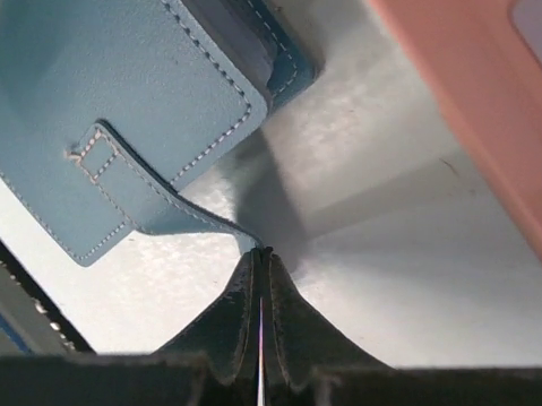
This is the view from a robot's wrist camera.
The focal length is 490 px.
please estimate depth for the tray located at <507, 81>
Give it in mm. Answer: Its depth is about 79 mm.
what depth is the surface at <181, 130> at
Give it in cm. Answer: Somewhere near 11.2 cm.
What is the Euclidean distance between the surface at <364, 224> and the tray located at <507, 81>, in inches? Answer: About 2.5 in.
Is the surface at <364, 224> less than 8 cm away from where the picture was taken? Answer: Nope.
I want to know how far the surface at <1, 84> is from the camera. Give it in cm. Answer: The surface at <1, 84> sits about 13.4 cm away.
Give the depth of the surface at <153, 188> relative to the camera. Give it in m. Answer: Looks like 0.125 m.
